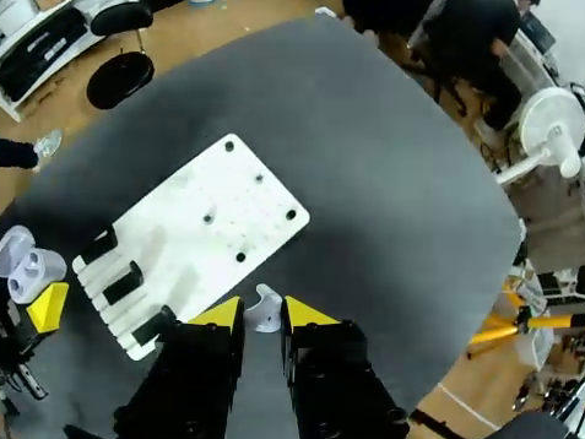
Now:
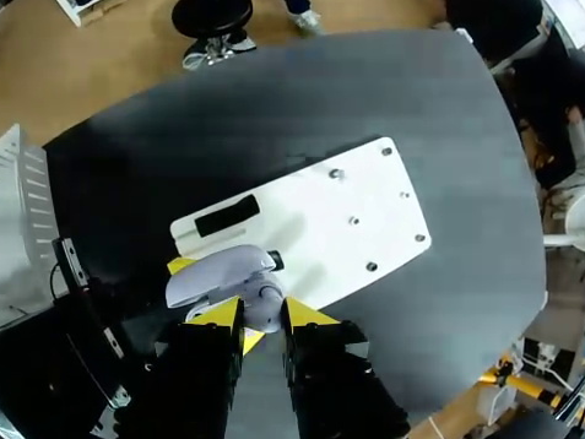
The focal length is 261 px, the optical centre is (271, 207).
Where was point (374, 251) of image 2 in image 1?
[243, 241]
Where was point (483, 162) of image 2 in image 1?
[364, 117]
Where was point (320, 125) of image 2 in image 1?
[169, 146]
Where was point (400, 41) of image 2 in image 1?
[244, 44]
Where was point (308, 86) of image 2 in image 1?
[156, 118]
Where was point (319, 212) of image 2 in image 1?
[176, 220]
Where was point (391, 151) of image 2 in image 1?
[234, 144]
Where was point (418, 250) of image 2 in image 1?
[296, 227]
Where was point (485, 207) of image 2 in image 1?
[380, 160]
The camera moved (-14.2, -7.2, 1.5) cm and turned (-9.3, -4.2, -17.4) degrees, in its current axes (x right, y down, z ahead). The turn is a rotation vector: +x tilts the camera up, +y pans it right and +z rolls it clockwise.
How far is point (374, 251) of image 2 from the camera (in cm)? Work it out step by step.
Same point in image 1: (243, 241)
Lens distortion: too large to triangulate
Estimated depth ≈ 29.7 cm
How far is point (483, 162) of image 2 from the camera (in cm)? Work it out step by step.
Same point in image 1: (364, 117)
Lens distortion: too large to triangulate
Estimated depth ≈ 33.3 cm
